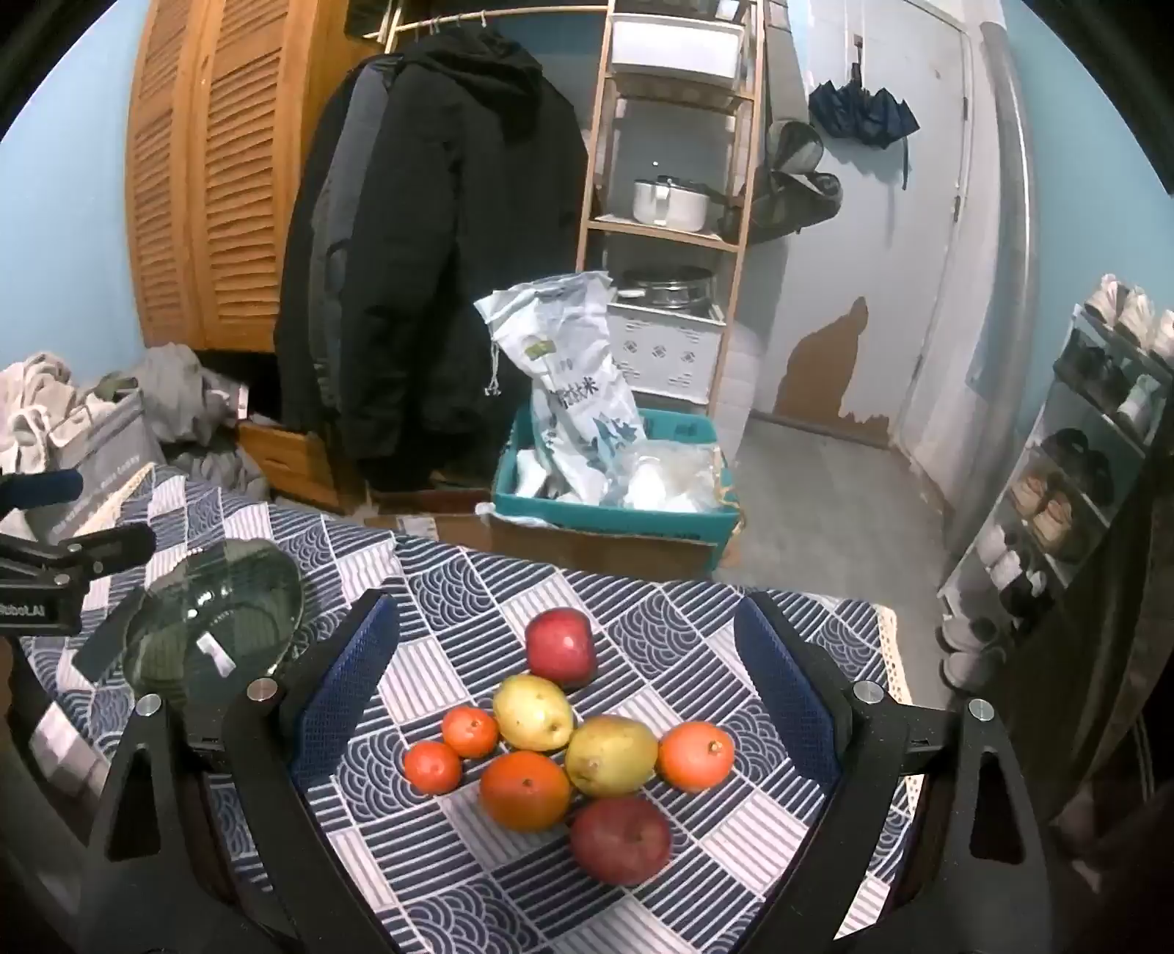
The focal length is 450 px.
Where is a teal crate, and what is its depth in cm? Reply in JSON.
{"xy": [662, 425], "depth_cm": 80.7}
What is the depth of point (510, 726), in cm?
30.1
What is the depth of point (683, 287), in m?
0.832
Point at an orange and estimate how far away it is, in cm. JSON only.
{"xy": [523, 787], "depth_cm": 25.8}
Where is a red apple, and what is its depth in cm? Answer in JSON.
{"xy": [621, 839], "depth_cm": 22.3}
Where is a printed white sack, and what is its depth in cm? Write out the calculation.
Pixel: (548, 326)
Edge pixels: (538, 280), (611, 469)
Apparent size = sqrt((611 - 538)^2 + (469 - 280)^2) = 203 px
Actual size ≈ 29.5 cm
Distance = focal length * actual size / apparent size = 450 * 29.5 / 203 = 65.4 cm
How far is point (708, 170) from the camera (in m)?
0.838
